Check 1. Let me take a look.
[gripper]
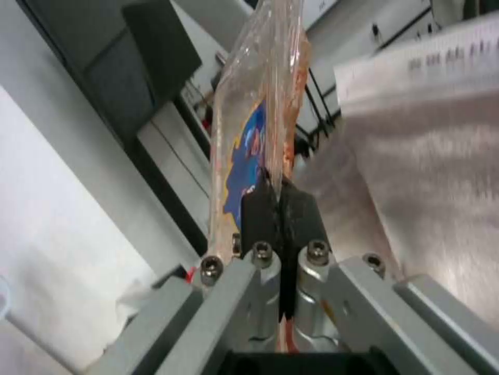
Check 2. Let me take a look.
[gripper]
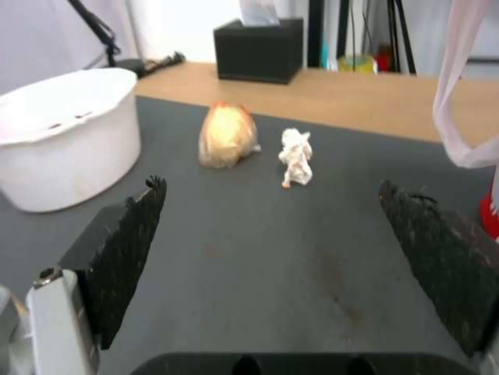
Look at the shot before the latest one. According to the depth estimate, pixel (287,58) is 0.144 metres from the camera.
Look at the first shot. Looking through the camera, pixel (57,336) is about 0.939 metres away.
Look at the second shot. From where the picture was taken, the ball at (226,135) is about 0.361 metres away.
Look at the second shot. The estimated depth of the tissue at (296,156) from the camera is 0.319 metres.
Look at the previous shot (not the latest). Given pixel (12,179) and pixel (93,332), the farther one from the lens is pixel (93,332).
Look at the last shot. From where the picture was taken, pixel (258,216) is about 0.307 metres away.
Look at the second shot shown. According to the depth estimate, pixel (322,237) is 0.277 metres from the camera.
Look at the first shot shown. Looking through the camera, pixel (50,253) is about 0.793 metres away.
